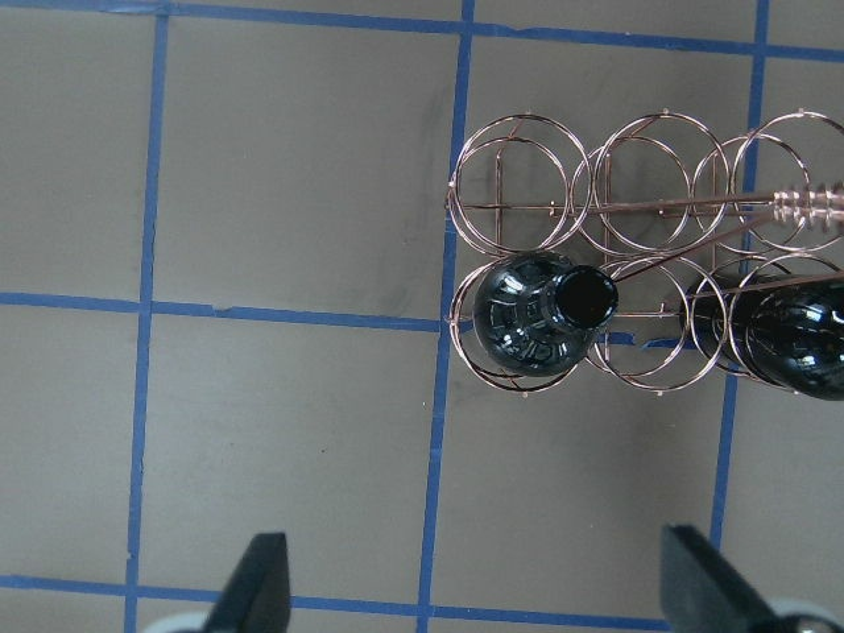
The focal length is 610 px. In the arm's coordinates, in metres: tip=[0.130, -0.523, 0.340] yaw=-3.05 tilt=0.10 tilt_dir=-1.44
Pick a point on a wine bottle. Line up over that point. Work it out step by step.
Wine bottle: at (543, 309)
Spot straight below the gripper: (443, 388)
Error right in the picture ≈ 0.041 m
Error up in the picture ≈ 0.062 m
Picture right, in the arm's axes = (cos(yaw), sin(yaw)) = (cos(-3.05), sin(-3.05)) = (-0.996, -0.091)
Picture up, in the arm's axes = (-sin(yaw), cos(yaw)) = (0.091, -0.996)
Move = error right * picture right + error up * picture up = 0.041 * (-0.996, -0.091) + 0.062 * (0.091, -0.996) = (-0.035, -0.065) m
New position = tip + move = (0.130, -0.523) + (-0.035, -0.065) = (0.095, -0.588) m
Length of the move = sqrt((-0.035)^2 + (-0.065)^2) = 0.074 m
Lined up already (within 0.02 m)? 0.074 >= 0.02, so no
